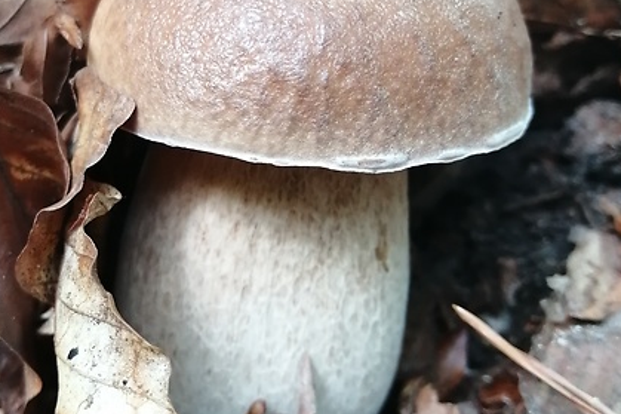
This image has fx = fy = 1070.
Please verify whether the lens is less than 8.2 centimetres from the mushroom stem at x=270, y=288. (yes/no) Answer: No
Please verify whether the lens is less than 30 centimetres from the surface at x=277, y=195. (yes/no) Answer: Yes
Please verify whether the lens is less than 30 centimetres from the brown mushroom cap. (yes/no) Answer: Yes
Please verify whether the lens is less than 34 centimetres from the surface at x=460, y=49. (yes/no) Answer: Yes
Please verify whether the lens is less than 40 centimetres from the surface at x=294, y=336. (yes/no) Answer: Yes
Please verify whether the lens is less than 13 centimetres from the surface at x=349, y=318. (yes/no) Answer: No
